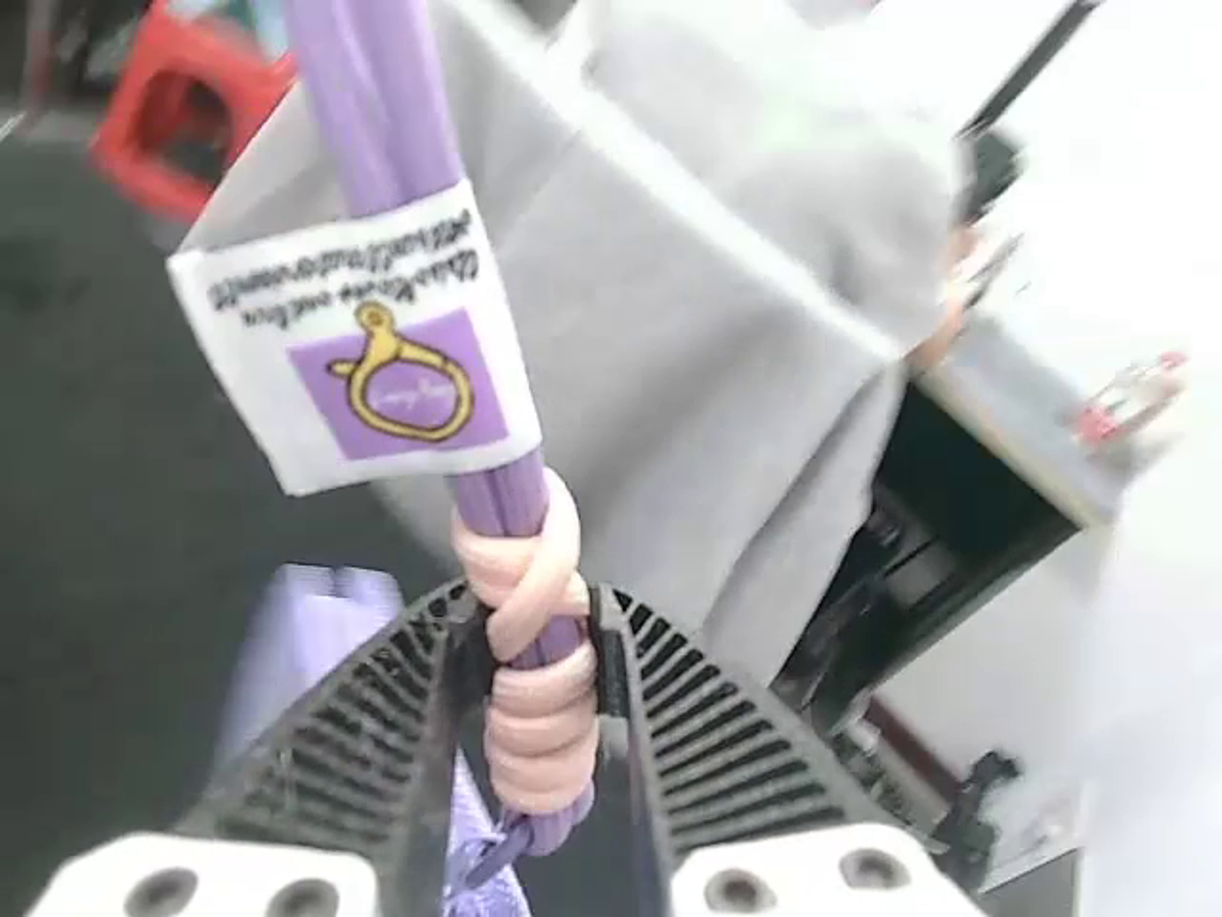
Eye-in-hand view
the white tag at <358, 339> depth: 9 cm.
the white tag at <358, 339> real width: 3 cm.
